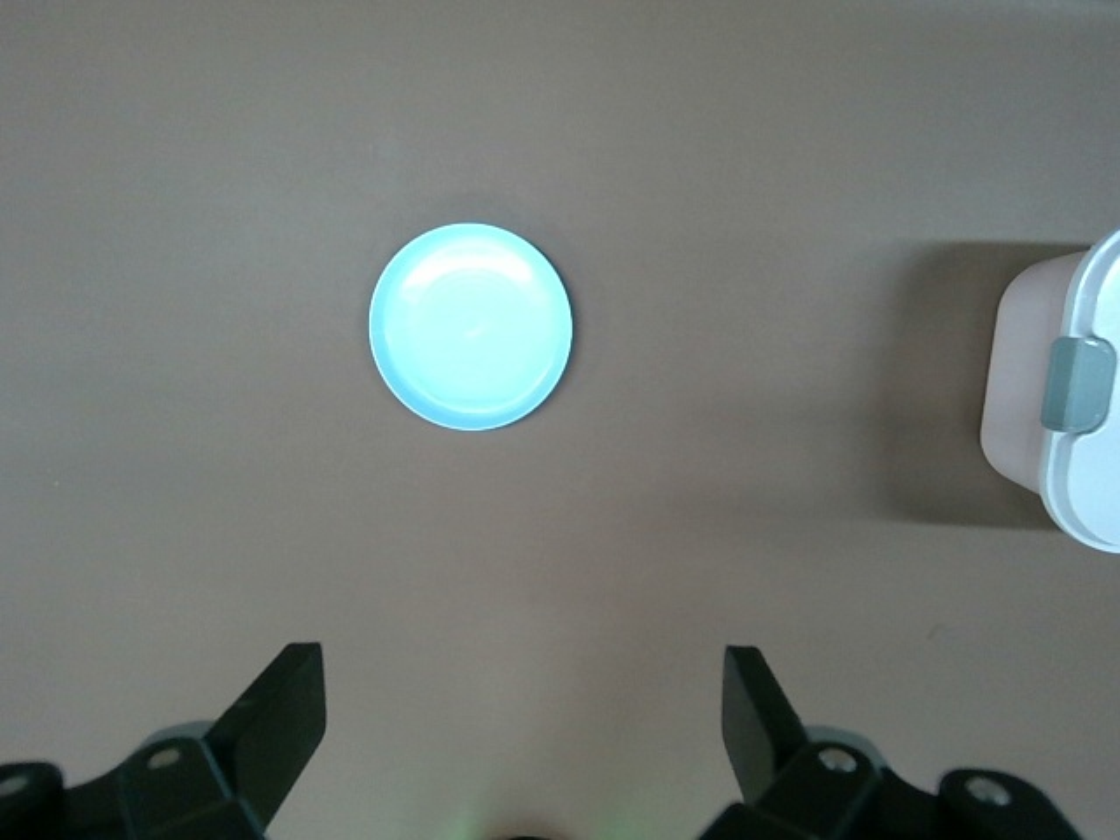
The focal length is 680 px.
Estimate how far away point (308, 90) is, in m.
0.600
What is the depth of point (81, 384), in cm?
65.8
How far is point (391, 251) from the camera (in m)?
0.620
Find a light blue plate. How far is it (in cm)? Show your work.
Location: (468, 310)
Edges: (470, 224), (470, 429)
Apparent size = 429 − 224 = 205 px
Actual size ≈ 18.3 cm
Distance = focal length × actual size / apparent size = 680 × 18.3 / 205 = 60.7 cm
